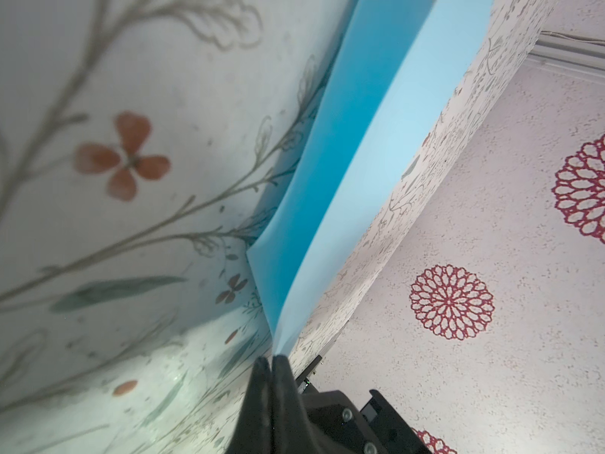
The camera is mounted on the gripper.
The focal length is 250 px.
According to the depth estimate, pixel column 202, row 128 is 48 mm from the camera.
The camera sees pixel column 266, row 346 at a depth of 180 mm.
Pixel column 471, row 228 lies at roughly 665 mm from the camera.
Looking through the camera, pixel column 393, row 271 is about 735 mm away.
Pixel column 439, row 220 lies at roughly 690 mm from the camera.
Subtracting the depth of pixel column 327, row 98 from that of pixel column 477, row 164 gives 588 mm.
